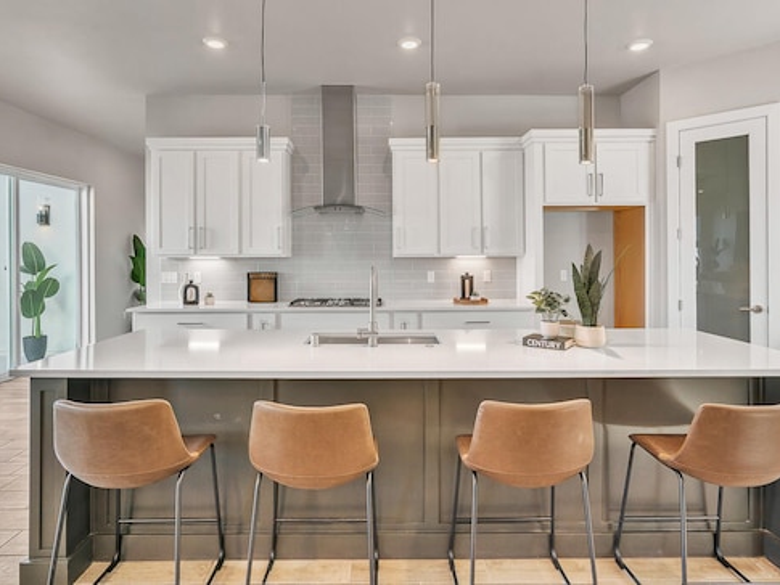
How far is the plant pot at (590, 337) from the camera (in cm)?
263.3
